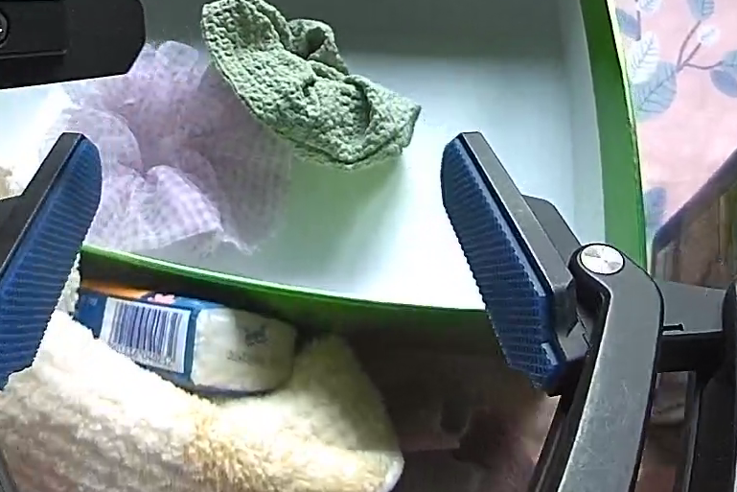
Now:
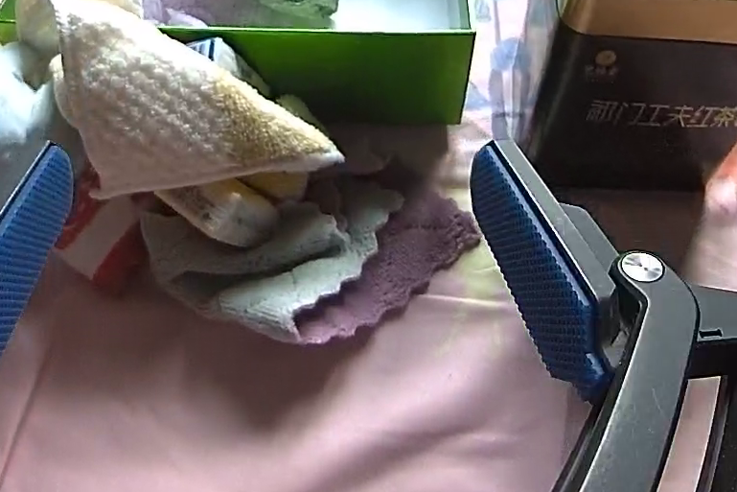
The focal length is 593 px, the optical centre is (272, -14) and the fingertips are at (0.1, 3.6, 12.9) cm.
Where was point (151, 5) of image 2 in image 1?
[122, 144]
